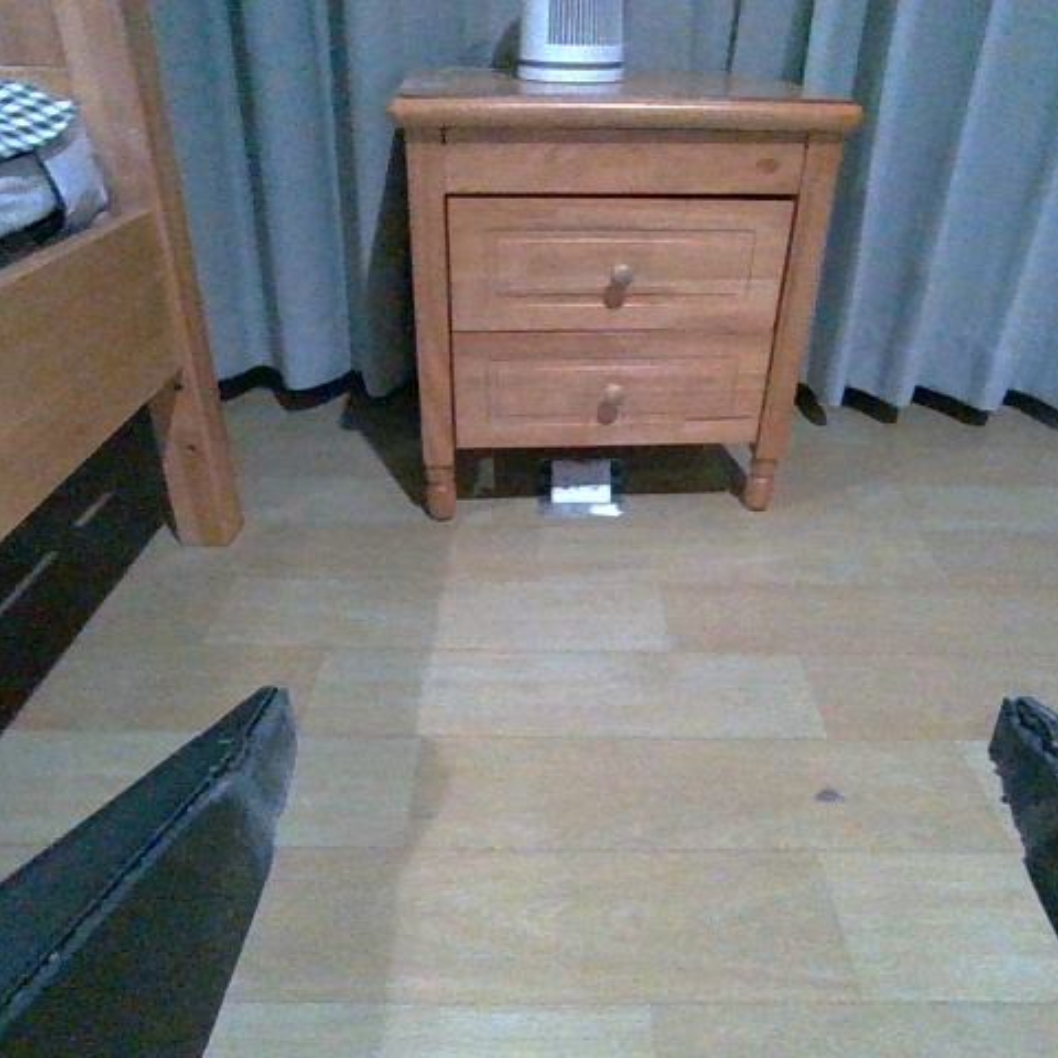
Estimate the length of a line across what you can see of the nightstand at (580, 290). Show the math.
True size ≈ 44.8 cm
Endpoints: (415, 296), (816, 282)
Size in pixels = sqrt((816 - 415)^2 + (296 - 282)^2) = 401 px
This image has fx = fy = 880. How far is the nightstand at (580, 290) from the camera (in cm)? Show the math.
Depth = focal length * true size / size in pixels = 880 * 44.8 / 401 = 98.3 cm
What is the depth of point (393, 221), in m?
1.187
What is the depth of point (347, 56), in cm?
105.2
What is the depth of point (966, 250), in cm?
125.1
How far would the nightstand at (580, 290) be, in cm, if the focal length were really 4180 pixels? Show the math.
Depth = focal length * true size / size in pixels = 4180 * 44.8 / 401 = 467.0 cm
